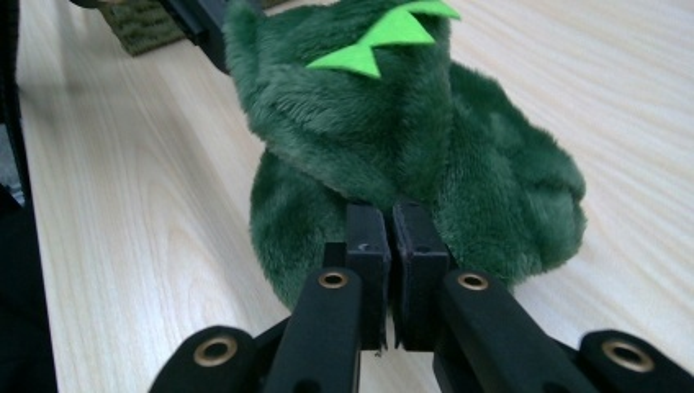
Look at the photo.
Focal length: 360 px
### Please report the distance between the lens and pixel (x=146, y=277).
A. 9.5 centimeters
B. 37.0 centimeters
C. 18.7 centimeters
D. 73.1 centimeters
C.

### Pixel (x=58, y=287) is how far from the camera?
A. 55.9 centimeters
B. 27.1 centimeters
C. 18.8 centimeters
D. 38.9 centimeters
C.

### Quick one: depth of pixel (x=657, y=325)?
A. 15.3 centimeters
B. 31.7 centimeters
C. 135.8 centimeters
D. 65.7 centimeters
A.

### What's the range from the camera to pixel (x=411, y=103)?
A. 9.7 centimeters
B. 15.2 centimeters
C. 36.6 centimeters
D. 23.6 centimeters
A.

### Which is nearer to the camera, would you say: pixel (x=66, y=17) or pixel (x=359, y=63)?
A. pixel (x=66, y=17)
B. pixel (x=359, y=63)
B.

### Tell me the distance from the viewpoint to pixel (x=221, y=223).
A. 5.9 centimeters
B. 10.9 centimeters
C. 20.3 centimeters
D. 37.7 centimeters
C.

